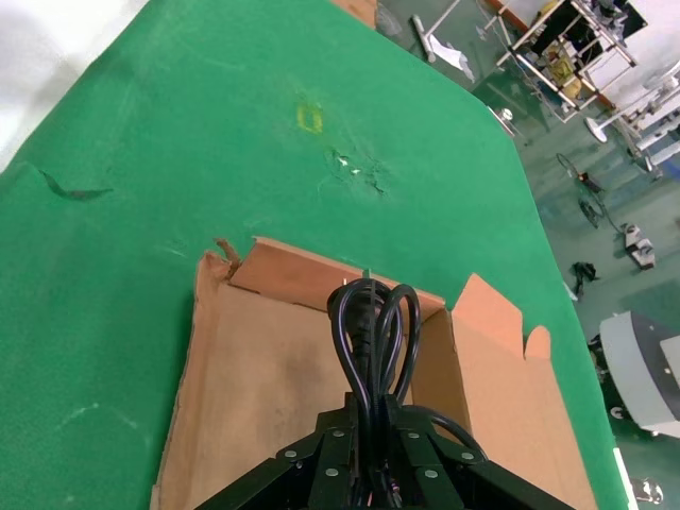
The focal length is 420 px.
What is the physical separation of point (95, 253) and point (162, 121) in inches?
5.43

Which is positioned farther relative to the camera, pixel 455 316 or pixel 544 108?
pixel 544 108

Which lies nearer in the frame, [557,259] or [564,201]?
[557,259]

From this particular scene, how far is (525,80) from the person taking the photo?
4.271 m

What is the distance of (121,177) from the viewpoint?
0.972 feet

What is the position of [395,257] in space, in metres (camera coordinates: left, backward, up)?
(-0.055, -0.432, 0.000)

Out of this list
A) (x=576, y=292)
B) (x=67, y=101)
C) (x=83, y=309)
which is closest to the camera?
(x=83, y=309)

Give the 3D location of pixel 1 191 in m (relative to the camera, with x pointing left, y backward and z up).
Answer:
(0.197, -0.238, 0.038)

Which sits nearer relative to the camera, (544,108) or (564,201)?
(564,201)

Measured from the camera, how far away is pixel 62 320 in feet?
0.775

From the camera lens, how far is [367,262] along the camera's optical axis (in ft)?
1.324

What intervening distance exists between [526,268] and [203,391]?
473 mm

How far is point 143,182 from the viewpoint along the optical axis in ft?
1.016

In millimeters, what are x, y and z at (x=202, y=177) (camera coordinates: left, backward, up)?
(115, -342, 66)

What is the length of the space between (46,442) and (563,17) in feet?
15.930

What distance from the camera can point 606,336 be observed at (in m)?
1.997

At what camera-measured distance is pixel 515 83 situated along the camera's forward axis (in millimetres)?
4048

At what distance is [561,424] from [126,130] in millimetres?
503

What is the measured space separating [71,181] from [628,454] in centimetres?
245.4

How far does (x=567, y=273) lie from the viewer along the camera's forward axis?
2563 millimetres

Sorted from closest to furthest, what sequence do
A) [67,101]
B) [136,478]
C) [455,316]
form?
[136,478] < [67,101] < [455,316]

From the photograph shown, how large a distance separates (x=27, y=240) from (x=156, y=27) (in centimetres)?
22.6

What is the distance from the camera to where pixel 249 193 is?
0.362 meters
